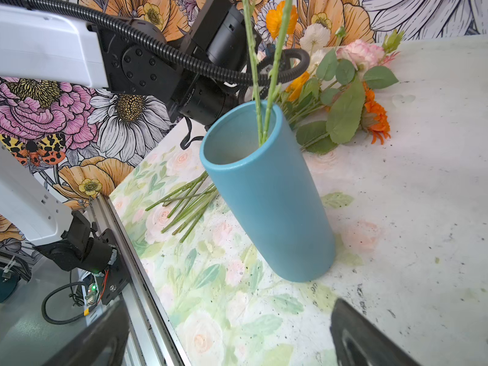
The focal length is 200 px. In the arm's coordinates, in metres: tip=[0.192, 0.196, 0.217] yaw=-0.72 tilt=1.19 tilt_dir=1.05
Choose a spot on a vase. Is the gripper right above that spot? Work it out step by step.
Vase: at (275, 206)
Where the gripper would land: (307, 346)
Error right in the picture ≈ 0.023 m, after correcting for the viewing angle (in raw pixels, the point is left of the landing spot)
Error up in the picture ≈ 0.076 m
Picture right, in the arm's axes = (cos(yaw), sin(yaw)) = (cos(-0.72), sin(-0.72)) = (0.752, -0.659)
Picture up, in the arm's axes = (-sin(yaw), cos(yaw)) = (0.659, 0.752)
Move = error right · picture right + error up · picture up = 0.023 · (0.752, -0.659) + 0.076 · (0.659, 0.752) = (0.067, 0.042) m
Goal = tip + move = (0.192, 0.196) + (0.067, 0.042) = (0.259, 0.238) m
Distance to move = √(0.067² + 0.042²) = 0.079 m
Lined up (within 0.02 m)? 0.079 ≥ 0.02, so no
